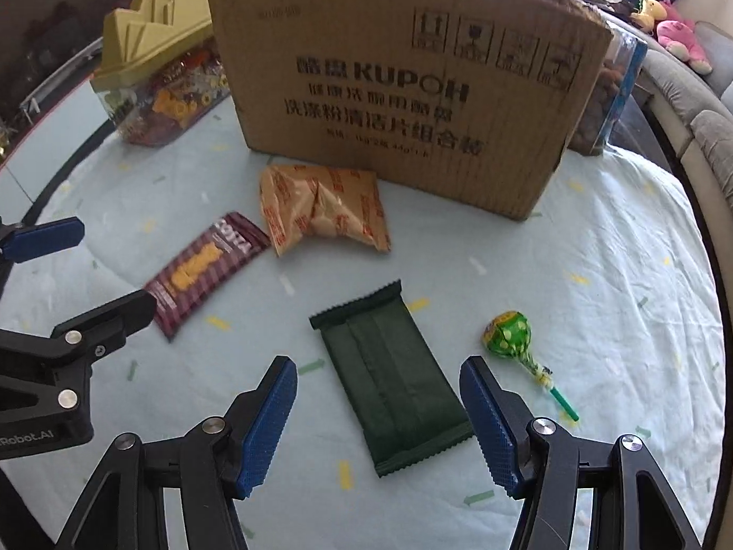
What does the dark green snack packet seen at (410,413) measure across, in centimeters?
4.7 cm
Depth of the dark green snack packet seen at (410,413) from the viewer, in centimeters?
14.3 cm
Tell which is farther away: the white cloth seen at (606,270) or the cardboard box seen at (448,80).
the white cloth
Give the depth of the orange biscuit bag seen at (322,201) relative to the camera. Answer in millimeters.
177 mm
